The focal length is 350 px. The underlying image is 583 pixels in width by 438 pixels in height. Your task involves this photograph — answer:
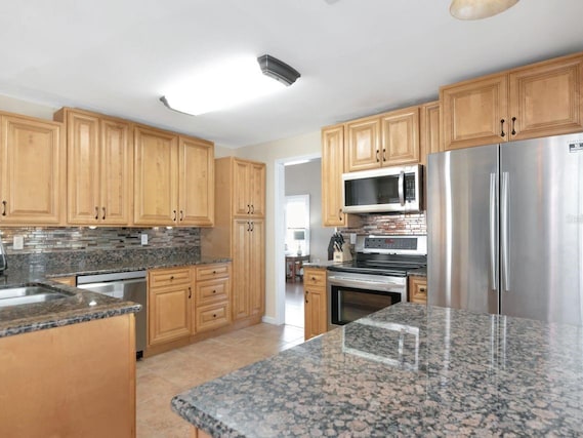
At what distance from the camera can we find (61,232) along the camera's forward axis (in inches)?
132

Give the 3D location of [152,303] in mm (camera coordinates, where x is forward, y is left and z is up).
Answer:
(3376, 1350, -812)

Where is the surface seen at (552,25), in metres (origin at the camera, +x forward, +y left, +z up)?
(2.05, -1.51, 1.12)

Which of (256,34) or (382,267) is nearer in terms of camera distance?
(256,34)

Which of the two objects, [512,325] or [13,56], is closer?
[512,325]

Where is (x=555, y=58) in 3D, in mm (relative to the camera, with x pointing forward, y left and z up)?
(2293, -1707, 1033)

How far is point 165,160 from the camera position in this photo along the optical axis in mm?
3825

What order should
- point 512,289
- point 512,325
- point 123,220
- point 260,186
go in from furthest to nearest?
point 260,186
point 123,220
point 512,289
point 512,325

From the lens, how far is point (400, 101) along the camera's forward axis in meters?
3.27

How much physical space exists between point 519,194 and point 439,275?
29.6 inches

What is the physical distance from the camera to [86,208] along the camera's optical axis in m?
3.19

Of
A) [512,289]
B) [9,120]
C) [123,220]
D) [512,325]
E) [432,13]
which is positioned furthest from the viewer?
[123,220]

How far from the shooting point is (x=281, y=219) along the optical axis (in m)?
4.66

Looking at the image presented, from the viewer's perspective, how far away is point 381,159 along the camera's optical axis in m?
3.32

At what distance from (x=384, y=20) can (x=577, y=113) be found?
1.37 metres

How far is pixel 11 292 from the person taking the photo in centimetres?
204

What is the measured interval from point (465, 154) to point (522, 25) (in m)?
0.81

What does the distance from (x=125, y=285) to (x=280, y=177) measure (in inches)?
91.8

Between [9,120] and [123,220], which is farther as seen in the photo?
[123,220]

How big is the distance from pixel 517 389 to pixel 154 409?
7.87 feet

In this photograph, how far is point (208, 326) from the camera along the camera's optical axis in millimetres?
3915

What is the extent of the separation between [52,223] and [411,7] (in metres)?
3.14

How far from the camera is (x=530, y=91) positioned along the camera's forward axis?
2.40 metres
